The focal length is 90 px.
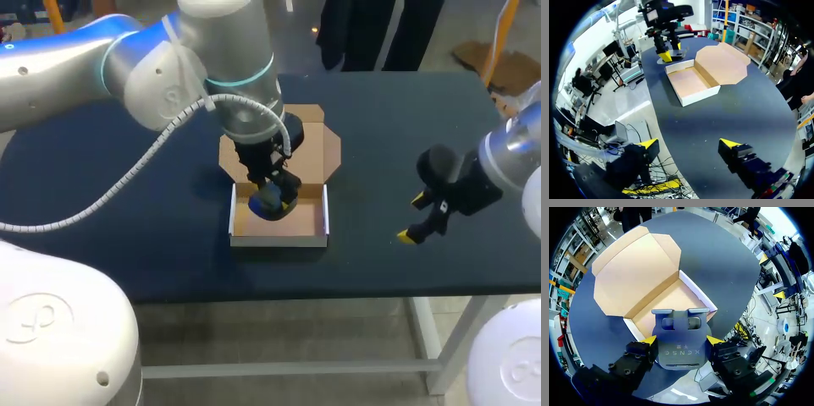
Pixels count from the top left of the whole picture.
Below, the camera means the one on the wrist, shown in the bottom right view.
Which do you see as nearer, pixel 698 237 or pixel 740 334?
pixel 698 237

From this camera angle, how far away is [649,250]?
17.3 centimetres

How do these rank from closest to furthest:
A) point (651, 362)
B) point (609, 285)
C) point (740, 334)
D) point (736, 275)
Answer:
point (651, 362) → point (609, 285) → point (736, 275) → point (740, 334)

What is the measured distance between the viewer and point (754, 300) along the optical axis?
3.626ft

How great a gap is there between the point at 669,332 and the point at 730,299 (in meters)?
0.239

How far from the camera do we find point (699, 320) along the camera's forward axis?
93 mm

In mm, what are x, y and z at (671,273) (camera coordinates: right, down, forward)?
(-26, -76, 207)

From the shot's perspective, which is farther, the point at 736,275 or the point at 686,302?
the point at 736,275

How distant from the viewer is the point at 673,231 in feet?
0.982

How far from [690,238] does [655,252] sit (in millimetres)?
212

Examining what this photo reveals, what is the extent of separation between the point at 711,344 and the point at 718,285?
0.223 meters

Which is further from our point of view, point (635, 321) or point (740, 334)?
point (740, 334)

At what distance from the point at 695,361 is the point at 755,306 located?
5.151 feet

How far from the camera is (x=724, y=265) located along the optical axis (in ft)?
0.902

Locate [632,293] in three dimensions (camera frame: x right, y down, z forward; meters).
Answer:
(-0.117, -0.025, 0.181)

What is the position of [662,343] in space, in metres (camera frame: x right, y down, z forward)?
(-0.022, 0.045, 0.090)

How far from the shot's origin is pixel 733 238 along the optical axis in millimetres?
323

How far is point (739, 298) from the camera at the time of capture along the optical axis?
10.09 inches

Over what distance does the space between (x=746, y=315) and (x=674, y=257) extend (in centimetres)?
131.3

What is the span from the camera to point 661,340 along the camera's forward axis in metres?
0.091

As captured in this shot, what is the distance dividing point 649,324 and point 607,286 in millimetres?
151

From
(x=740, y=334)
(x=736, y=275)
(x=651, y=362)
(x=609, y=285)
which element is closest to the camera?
(x=651, y=362)

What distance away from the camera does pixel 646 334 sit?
0.216 meters
